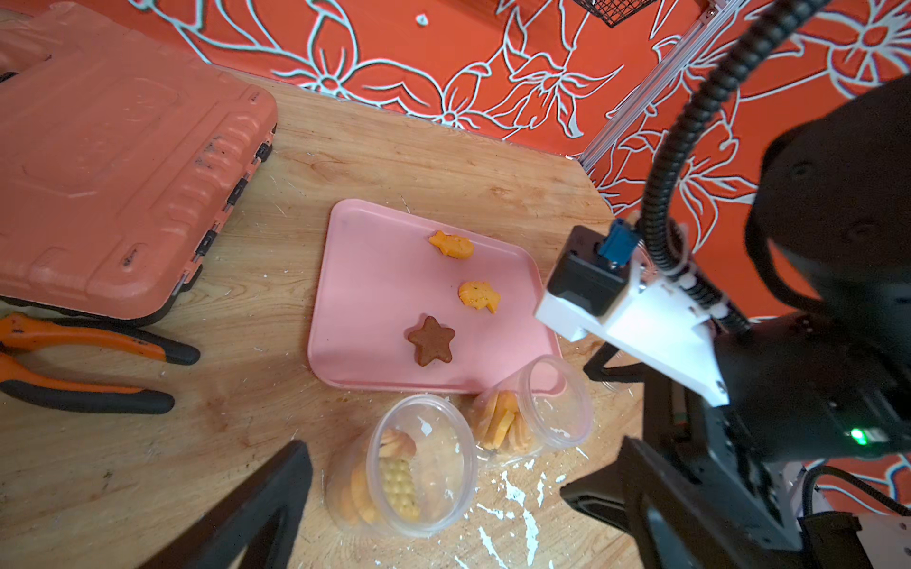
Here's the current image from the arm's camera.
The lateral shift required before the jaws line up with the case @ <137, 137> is 0.266 metres to the left.
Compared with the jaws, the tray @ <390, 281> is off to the left.
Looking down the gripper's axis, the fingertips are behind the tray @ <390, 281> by 0.269 metres.
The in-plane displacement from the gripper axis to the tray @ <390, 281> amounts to 0.082 metres to the left and 0.086 metres down.
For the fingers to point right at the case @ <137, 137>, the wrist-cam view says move up.
